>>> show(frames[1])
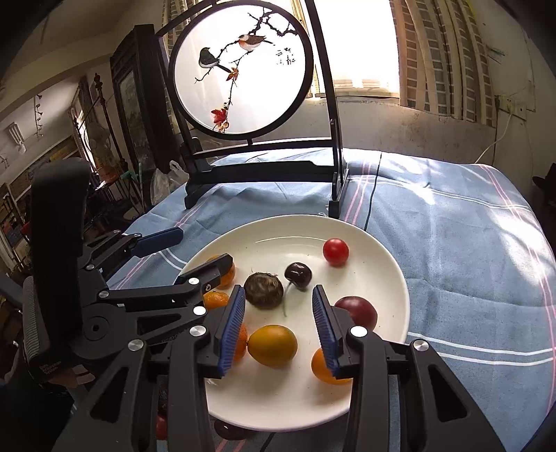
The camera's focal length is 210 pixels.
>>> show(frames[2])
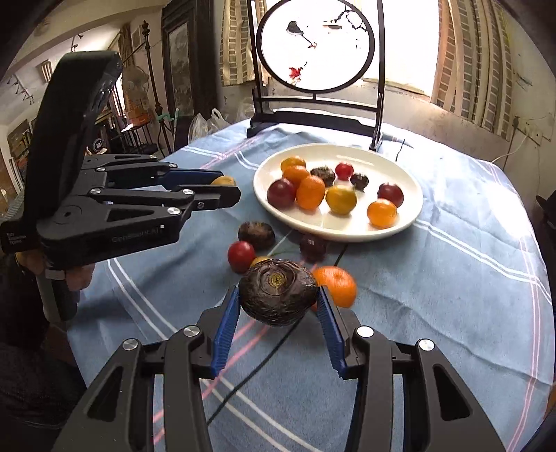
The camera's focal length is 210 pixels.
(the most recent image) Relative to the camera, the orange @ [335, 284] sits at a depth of 170 mm.
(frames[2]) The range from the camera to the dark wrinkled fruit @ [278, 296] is 112 mm.
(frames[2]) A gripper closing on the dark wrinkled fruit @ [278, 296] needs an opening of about 42 mm.
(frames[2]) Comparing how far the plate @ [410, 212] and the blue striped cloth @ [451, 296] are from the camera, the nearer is the blue striped cloth.
